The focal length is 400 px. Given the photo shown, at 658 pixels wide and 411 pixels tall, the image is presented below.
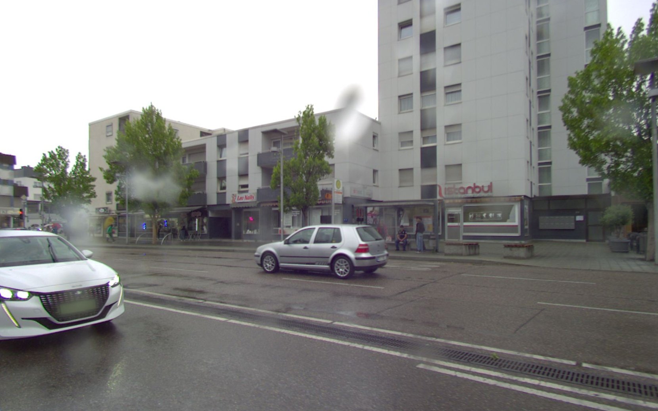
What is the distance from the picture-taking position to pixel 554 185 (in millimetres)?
31454

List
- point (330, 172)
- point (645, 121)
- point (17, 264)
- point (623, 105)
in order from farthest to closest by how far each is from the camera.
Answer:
1. point (330, 172)
2. point (645, 121)
3. point (623, 105)
4. point (17, 264)

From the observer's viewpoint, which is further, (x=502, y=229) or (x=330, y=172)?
(x=502, y=229)

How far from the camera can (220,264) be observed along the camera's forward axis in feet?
46.4

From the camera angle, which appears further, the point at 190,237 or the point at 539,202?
the point at 190,237

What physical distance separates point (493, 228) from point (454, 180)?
420cm

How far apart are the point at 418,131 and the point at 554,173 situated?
11133 millimetres

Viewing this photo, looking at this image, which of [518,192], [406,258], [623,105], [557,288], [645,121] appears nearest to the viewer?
[557,288]

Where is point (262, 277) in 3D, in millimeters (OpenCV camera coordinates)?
(-1788, 1871, 10428)

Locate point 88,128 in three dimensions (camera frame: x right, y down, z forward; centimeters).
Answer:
(-3152, -980, 5036)

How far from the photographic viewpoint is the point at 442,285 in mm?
9012

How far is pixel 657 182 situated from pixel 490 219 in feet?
62.1

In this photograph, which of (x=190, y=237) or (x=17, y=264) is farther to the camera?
(x=190, y=237)

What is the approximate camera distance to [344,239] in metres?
10.8

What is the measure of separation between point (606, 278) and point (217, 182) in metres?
30.0

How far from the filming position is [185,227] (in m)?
37.8

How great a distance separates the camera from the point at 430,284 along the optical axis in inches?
367

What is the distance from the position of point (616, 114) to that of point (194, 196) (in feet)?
99.7

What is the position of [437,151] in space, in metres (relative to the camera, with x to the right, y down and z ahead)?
(7.73, -3.72, 29.12)

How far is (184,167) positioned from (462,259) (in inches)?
1004

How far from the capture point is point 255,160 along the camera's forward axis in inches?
1256

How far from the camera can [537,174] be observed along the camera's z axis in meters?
32.2

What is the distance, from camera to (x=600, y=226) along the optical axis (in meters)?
27.6
